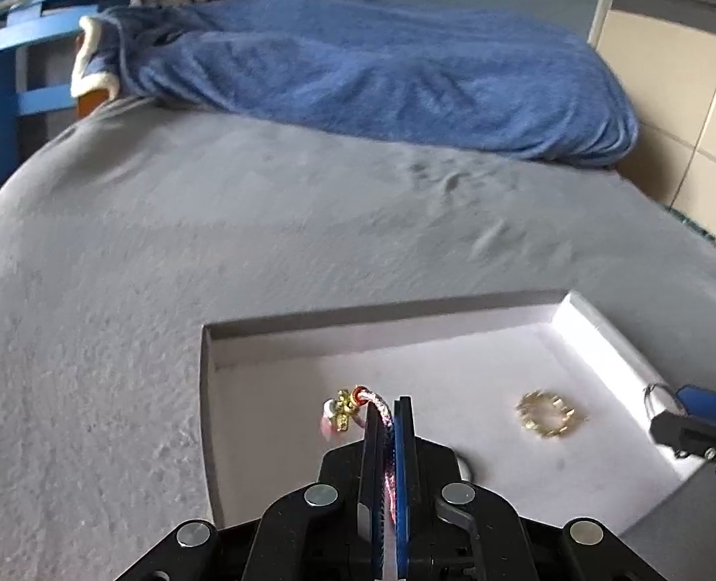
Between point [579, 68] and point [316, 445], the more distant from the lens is point [579, 68].
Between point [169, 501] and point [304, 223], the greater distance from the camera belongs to point [304, 223].
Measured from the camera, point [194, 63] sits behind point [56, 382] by 51.9 cm.
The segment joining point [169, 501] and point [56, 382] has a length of 11.5 cm.
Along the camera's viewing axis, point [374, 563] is 6.3 cm out.
